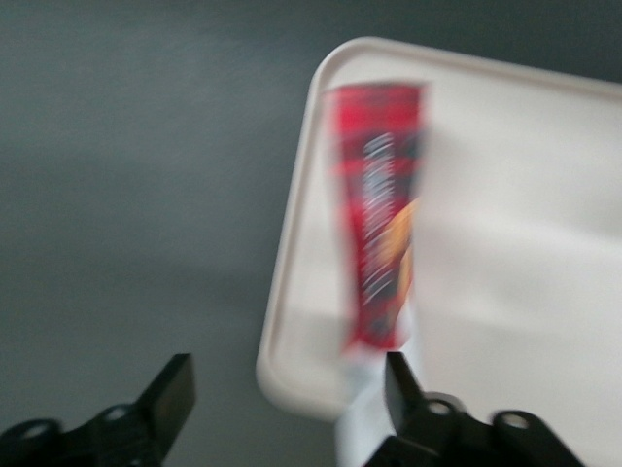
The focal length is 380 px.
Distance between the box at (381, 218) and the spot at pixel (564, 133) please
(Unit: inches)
5.7
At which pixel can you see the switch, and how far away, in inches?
switch not visible
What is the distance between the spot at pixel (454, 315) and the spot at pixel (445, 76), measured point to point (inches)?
6.7
